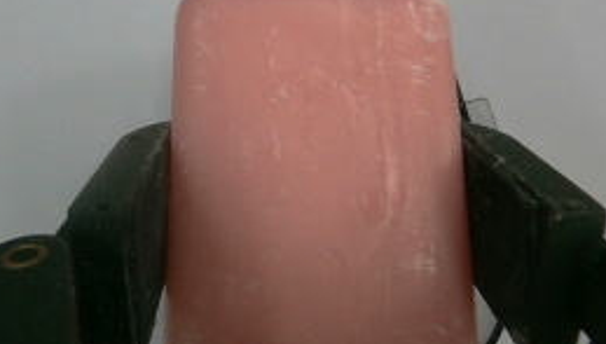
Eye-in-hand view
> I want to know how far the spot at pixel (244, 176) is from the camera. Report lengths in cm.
Approximately 8.9 centimeters
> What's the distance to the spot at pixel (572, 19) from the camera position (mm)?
Approximately 241 millimeters
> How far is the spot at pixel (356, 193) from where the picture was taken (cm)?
Approximately 8.9 centimeters
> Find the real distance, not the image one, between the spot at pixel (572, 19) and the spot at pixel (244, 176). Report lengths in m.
Approximately 0.216 meters
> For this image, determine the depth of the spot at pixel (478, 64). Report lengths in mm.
Approximately 227 millimeters
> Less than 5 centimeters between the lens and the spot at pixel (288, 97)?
Nope
